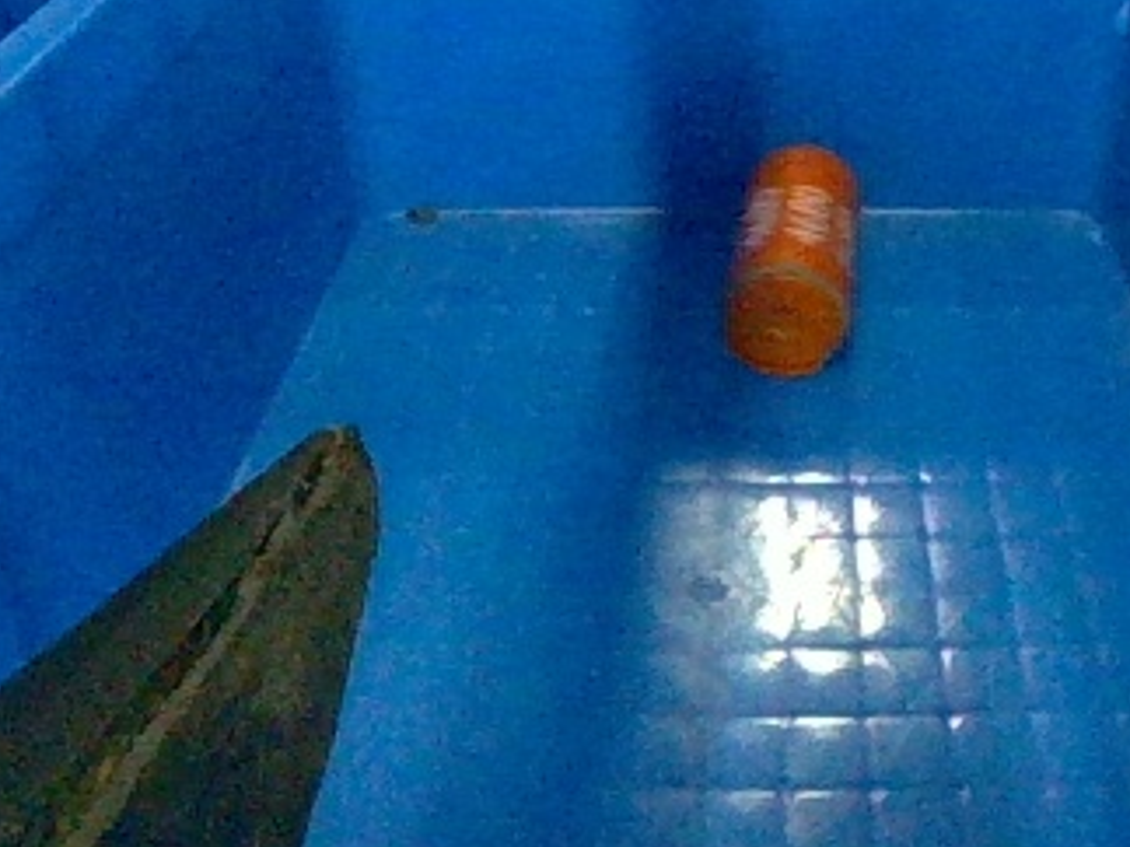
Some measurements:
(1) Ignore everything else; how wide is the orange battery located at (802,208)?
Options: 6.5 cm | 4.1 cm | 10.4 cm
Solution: 4.1 cm
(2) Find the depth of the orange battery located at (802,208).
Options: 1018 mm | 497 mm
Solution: 497 mm
